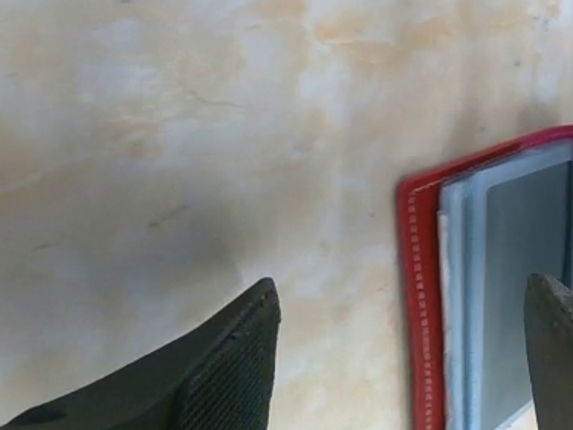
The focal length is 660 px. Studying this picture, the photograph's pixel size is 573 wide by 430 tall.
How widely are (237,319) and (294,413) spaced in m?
0.072

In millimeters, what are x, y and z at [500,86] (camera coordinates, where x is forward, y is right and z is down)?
(204, 69, -41)

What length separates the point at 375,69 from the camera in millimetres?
172

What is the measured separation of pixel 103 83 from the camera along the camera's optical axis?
5.26 inches

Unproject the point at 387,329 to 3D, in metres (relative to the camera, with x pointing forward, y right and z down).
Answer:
(0.196, 0.030, 0.034)

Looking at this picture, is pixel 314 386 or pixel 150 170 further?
pixel 314 386

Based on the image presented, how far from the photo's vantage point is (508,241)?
0.194 meters

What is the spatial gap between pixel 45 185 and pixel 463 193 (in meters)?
0.107

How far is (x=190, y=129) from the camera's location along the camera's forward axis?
14.6 cm

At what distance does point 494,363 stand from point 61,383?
0.127 m

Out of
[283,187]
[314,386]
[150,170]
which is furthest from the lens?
[314,386]

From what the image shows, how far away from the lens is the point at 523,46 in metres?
0.206

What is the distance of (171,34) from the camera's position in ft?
0.456

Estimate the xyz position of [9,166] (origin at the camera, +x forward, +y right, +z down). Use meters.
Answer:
(0.128, -0.048, -0.009)

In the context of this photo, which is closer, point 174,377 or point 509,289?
point 174,377

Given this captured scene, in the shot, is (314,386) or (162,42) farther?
(314,386)

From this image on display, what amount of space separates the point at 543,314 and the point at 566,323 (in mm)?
14

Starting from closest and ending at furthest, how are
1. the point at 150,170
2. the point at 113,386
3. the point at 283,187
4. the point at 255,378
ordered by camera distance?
the point at 113,386
the point at 255,378
the point at 150,170
the point at 283,187

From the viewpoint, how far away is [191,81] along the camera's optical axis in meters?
0.144

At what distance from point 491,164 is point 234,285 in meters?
0.086

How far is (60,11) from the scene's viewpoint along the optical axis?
127 mm

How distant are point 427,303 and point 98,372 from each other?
93 millimetres

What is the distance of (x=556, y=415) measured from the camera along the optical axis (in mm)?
110
